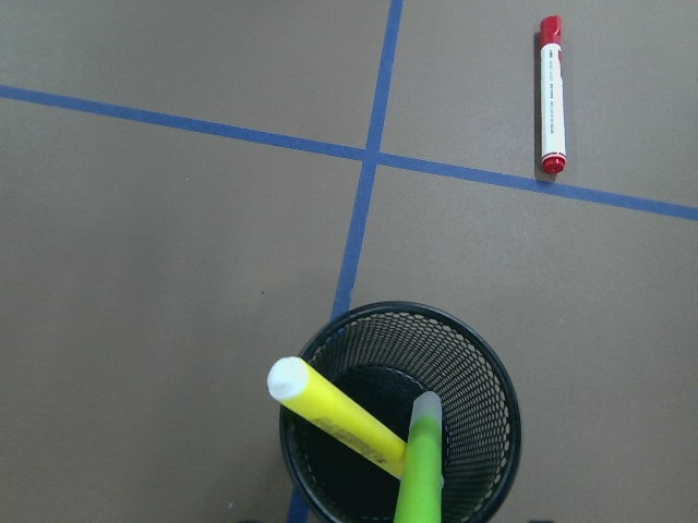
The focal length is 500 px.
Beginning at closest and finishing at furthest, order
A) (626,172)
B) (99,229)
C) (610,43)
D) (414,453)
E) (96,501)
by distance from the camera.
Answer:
(414,453) → (96,501) → (99,229) → (626,172) → (610,43)

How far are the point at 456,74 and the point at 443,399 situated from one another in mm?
252

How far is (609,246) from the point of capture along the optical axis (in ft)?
1.09

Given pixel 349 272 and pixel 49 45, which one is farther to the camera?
pixel 49 45

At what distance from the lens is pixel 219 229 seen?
0.32 metres

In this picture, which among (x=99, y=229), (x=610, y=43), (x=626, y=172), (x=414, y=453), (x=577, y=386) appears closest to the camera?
(x=414, y=453)

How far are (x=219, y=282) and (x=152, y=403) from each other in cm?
7.8

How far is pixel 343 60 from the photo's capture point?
1.271 ft

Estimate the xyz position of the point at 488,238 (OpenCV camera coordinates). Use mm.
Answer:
(91, -14, 331)

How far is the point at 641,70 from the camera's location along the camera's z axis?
40.0 cm

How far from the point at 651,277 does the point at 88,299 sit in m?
0.35

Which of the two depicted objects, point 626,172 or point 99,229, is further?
point 626,172

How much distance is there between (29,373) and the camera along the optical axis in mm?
280

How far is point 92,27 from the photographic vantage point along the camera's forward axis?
1.271 feet

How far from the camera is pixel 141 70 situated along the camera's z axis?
373mm

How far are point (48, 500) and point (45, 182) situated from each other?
19.5 centimetres

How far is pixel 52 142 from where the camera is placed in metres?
0.34

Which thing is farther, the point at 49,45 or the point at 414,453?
the point at 49,45

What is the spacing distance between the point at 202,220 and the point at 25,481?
0.17 m

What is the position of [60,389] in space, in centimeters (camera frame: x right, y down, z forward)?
(-16.0, 7.2, 27.7)

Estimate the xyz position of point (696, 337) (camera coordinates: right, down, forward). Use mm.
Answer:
(215, 48, 311)

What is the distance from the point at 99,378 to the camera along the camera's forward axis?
0.922 feet

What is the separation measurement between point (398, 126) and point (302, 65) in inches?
3.54
